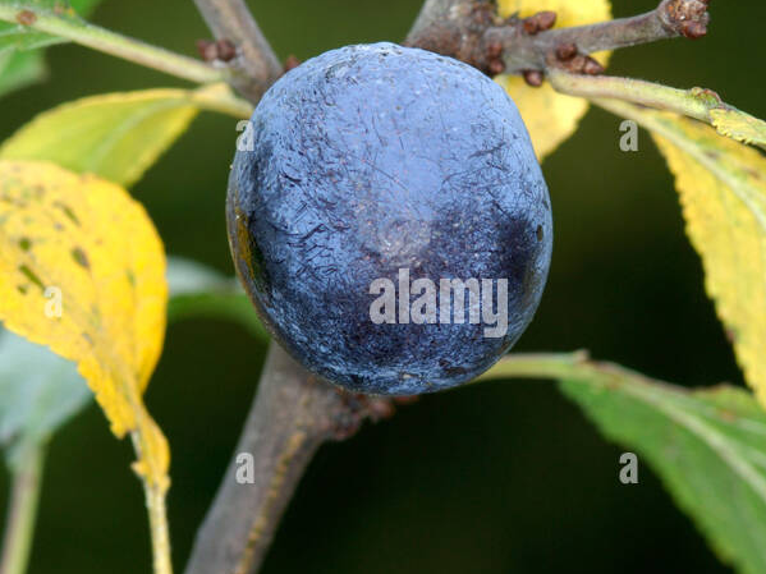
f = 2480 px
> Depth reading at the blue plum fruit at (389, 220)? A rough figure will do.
Somewhere near 85 millimeters.
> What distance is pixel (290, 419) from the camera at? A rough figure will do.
Estimated at 99 millimeters.
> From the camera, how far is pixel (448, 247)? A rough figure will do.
I'd estimate 86 millimeters.
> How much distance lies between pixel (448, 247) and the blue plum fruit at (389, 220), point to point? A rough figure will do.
About 2 millimeters, straight-line.
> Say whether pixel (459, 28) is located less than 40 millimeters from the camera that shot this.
no
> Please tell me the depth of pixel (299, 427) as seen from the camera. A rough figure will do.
99 millimeters, roughly.
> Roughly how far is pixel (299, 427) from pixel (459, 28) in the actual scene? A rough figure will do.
I get 17 millimeters.
